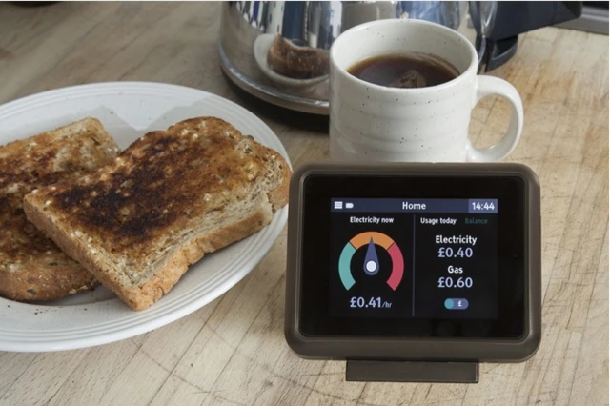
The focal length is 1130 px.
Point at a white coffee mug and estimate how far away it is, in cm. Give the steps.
Position in the image: (412, 109)
Endpoints: (332, 84), (522, 120)
Apparent size = √((522 - 332)² + (120 - 84)²) = 193 px
True size ≈ 10.5 cm
Distance = focal length · true size / apparent size = 1130 · 10.5 / 193 = 61.5 cm
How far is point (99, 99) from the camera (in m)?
0.740
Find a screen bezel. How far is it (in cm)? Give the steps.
Position in the image: (416, 189)
Endpoints: (302, 253), (525, 259)
Apparent size = √((525 - 302)² + (259 - 253)²) = 223 px
True size ≈ 10.8 cm
Distance = focal length · true size / apparent size = 1130 · 10.8 / 223 = 54.7 cm
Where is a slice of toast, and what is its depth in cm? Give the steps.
Position in the image: (163, 205)
Endpoints: (58, 245), (285, 161)
Apparent size = √((285 - 58)² + (245 - 161)²) = 242 px
True size ≈ 13.6 cm
Distance = focal length · true size / apparent size = 1130 · 13.6 / 242 = 63.5 cm
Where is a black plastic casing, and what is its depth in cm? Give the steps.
Position in the image: (427, 343)
Endpoints: (286, 280), (539, 271)
Apparent size = √((539 - 286)² + (280 - 271)²) = 253 px
True size ≈ 12.2 cm
Distance = focal length · true size / apparent size = 1130 · 12.2 / 253 = 54.5 cm
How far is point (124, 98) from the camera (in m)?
0.739
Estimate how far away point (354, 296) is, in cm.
54.6
